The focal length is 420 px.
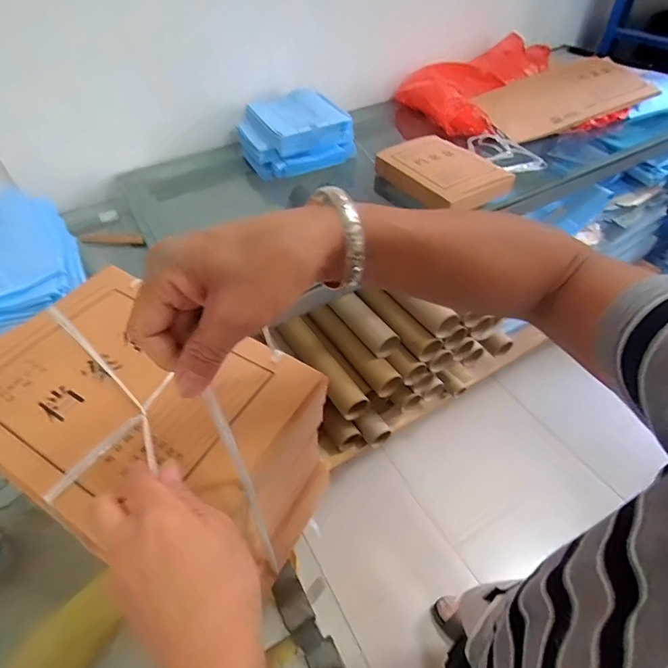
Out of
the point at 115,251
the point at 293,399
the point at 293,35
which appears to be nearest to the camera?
the point at 293,399

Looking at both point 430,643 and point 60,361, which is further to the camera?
point 430,643

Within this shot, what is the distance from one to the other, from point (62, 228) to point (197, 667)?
1.130 meters

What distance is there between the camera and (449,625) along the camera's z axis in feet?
4.014

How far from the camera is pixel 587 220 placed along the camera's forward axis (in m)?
1.481

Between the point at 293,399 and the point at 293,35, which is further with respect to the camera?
the point at 293,35

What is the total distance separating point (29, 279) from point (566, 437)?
1823mm

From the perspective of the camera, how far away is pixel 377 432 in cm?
134.2

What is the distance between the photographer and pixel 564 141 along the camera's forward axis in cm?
138.9

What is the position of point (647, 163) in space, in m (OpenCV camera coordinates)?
(1.060, -0.577, 1.419)

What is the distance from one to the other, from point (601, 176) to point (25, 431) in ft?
5.187

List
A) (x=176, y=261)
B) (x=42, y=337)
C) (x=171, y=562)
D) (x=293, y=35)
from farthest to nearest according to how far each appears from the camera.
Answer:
1. (x=293, y=35)
2. (x=42, y=337)
3. (x=171, y=562)
4. (x=176, y=261)

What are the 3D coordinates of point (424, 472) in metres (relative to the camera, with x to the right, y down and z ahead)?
(0.361, 0.555, 1.676)

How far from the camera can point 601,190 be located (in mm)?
1389

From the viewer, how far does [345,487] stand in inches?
57.82

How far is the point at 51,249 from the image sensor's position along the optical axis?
97.3 centimetres

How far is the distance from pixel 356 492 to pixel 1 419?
1.249 meters

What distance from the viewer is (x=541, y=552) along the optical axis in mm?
1669

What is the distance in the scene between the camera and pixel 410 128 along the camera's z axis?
1615 mm

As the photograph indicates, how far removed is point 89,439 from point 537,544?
71.87 inches

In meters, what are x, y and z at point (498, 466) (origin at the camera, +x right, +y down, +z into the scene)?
(0.645, 0.521, 1.644)

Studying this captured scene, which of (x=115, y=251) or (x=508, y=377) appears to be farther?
(x=508, y=377)

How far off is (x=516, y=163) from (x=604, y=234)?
1.941 ft
